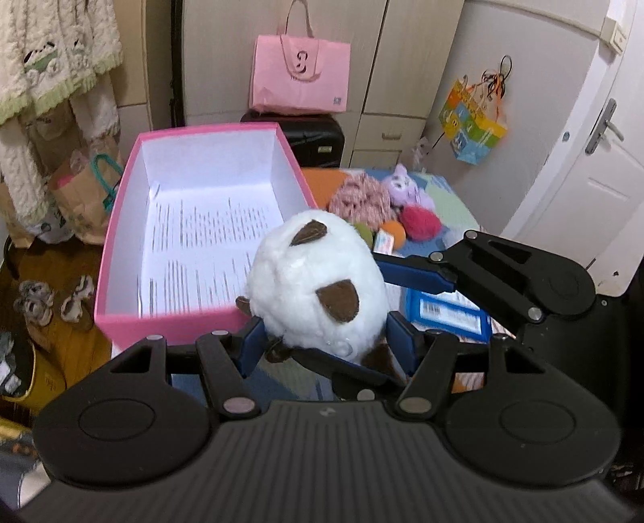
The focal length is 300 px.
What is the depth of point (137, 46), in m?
0.752
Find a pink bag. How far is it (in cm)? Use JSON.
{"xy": [298, 75], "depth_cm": 86.0}
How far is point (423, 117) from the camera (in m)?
1.260
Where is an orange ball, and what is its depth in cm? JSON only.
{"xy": [394, 227], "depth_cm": 40.6}
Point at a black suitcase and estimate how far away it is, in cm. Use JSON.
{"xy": [316, 138], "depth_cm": 94.8}
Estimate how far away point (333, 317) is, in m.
0.133
